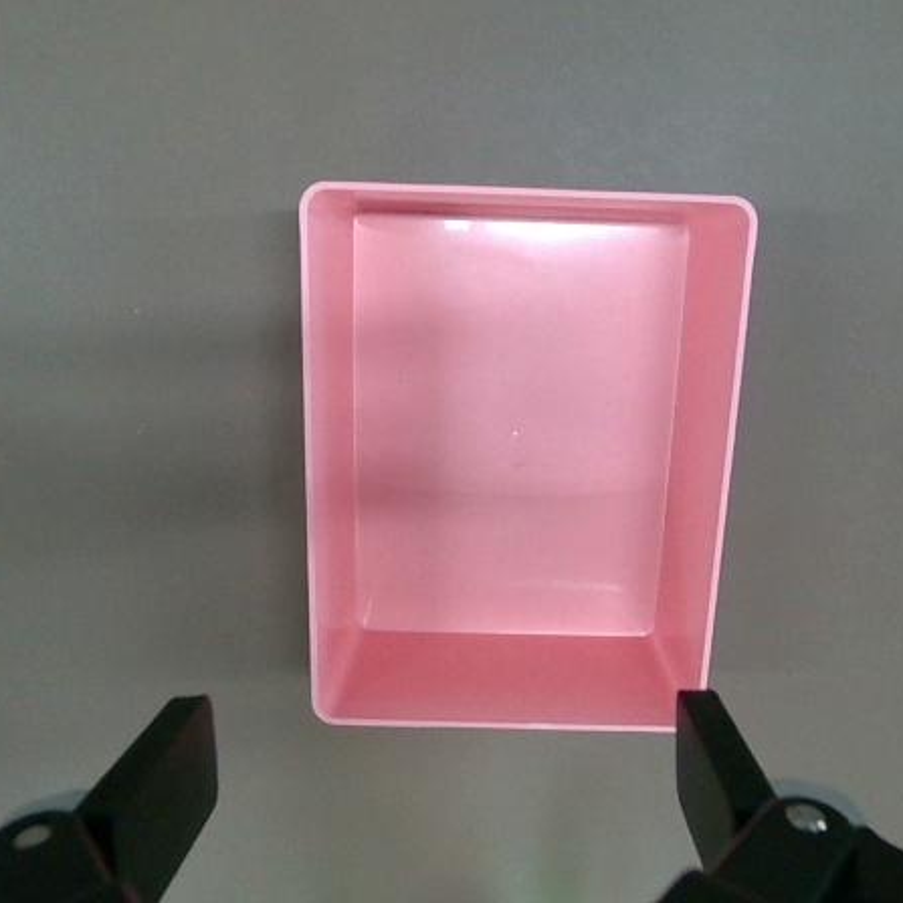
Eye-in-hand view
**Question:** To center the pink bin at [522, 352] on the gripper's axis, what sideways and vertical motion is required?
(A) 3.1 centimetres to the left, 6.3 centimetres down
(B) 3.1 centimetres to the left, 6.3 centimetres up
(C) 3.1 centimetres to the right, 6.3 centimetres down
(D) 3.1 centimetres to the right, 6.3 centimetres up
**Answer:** D

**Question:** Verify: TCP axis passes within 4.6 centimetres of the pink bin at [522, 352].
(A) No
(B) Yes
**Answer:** A

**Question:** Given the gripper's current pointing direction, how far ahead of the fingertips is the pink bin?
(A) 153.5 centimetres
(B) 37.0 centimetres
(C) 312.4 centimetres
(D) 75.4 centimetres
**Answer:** B

